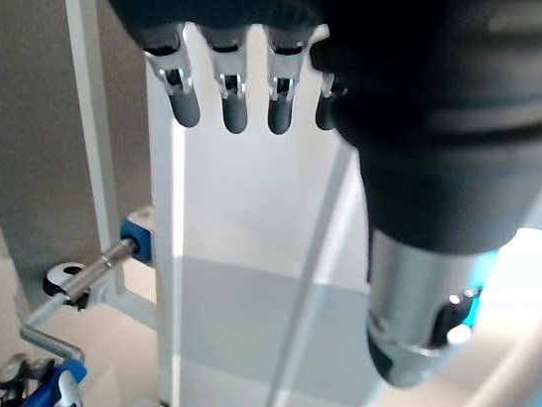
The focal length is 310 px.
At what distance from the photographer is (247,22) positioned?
7.5cm

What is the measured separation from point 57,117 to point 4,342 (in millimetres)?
450

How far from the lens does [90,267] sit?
1.004 ft

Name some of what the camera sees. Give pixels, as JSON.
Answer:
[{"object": "crank", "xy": [81, 284]}]

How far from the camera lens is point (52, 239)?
610 mm

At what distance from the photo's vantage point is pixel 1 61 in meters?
0.483

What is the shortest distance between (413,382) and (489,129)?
75 millimetres

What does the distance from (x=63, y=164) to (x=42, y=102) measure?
4.28 inches

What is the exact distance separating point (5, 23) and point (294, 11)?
23.92 inches

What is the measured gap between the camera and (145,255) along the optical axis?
347 millimetres

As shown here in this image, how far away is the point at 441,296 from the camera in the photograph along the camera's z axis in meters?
0.067

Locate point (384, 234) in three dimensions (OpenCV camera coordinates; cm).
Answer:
(2.5, 0.7, 6.8)

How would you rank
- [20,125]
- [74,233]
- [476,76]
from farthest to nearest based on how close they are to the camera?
1. [74,233]
2. [20,125]
3. [476,76]

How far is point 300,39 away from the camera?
0.122m

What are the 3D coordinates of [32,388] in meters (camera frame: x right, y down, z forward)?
(-0.180, 0.139, 0.221)

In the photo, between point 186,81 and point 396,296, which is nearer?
point 396,296

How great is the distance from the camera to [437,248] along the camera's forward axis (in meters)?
0.061

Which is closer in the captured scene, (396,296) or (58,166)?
(396,296)
